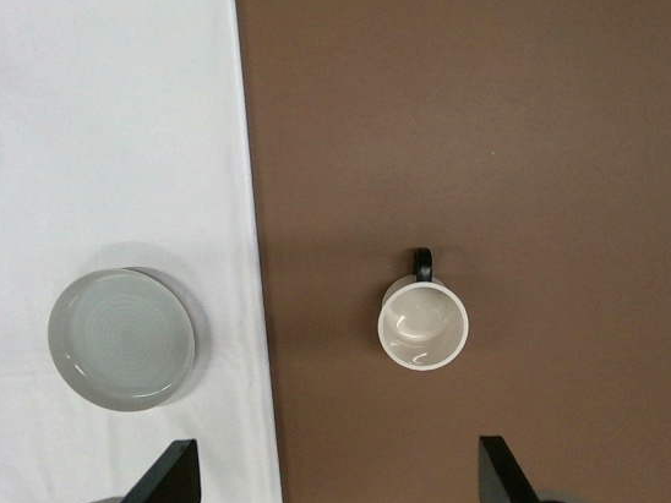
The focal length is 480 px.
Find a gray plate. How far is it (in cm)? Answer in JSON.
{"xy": [121, 338], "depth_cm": 59.6}
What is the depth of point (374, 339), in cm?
58.8
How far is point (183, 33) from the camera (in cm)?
53.2
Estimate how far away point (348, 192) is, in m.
0.557
